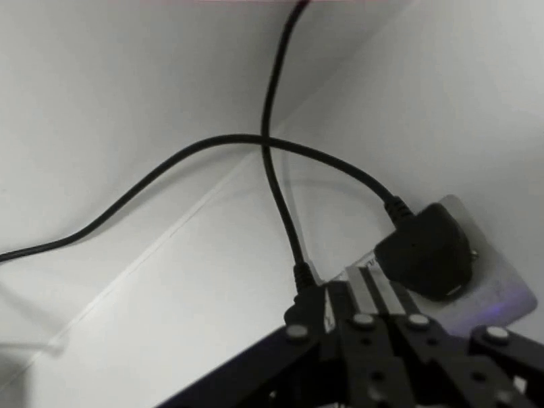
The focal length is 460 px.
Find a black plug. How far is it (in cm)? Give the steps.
Location: (422, 254)
Edges: (399, 221), (455, 292)
Span in the image = √((455 − 399)² + (292 − 221)²) = 90 px
Real span ≈ 5.2 cm
Depth = focal length × real span / span in the image = 460 × 5.2 / 90 = 26.6 cm
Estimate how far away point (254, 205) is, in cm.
41.2
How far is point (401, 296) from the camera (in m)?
0.146
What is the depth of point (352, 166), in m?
0.325
